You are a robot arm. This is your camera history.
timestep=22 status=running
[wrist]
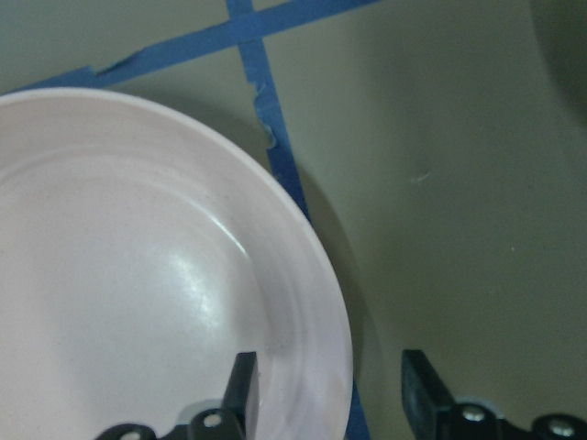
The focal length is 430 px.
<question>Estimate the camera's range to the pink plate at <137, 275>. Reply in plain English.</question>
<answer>Close to 7.0 inches.</answer>
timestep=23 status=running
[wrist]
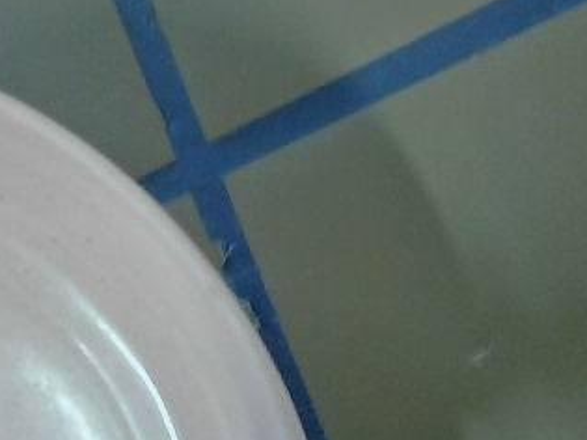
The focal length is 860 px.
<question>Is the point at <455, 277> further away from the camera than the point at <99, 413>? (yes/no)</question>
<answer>yes</answer>
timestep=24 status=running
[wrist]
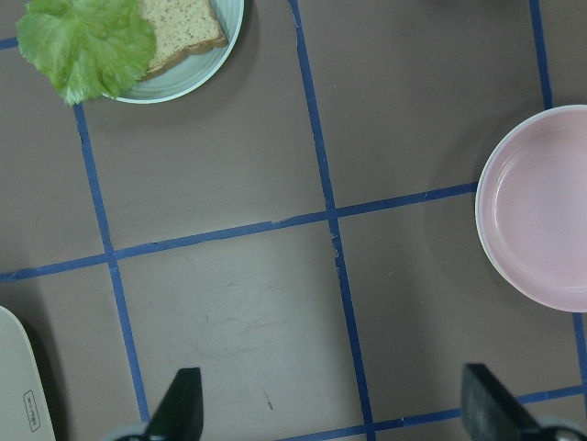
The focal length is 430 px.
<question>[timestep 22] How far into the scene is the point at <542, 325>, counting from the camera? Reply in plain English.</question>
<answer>6.8 inches from the camera.</answer>
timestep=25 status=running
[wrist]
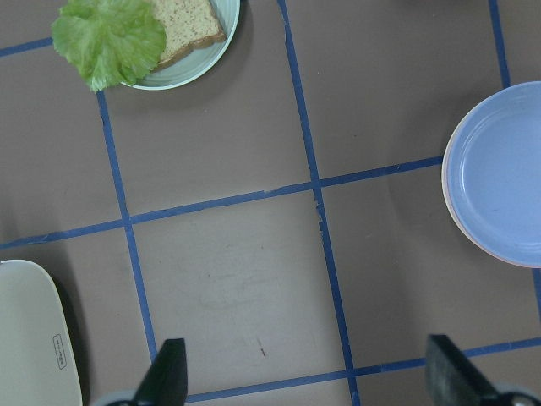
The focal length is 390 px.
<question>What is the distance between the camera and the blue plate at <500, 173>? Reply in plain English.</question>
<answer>18.1 inches, roughly.</answer>
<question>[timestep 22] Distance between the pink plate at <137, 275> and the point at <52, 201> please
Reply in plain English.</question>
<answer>The distance is about 1.8 inches.</answer>
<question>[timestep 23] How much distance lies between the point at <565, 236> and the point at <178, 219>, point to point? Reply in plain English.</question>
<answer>~4.0 inches</answer>
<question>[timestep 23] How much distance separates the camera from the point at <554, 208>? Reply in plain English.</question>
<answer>It's roughly 8.5 inches from the lens.</answer>
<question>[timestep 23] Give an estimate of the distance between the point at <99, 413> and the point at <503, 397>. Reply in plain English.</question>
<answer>4.1 inches</answer>
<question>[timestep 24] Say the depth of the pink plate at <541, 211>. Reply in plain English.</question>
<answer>Close to 17.4 inches.</answer>
